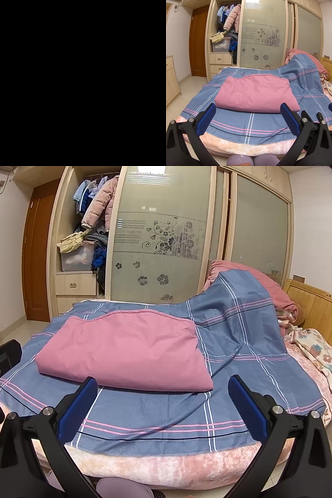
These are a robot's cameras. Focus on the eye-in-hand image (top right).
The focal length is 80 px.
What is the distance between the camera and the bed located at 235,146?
0.240 metres
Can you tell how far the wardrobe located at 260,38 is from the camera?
1.084 metres
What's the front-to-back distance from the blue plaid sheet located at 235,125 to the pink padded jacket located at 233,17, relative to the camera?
0.638 metres
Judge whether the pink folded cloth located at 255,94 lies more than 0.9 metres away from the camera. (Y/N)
N
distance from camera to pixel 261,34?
1.053 metres
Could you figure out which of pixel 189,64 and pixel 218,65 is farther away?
pixel 189,64
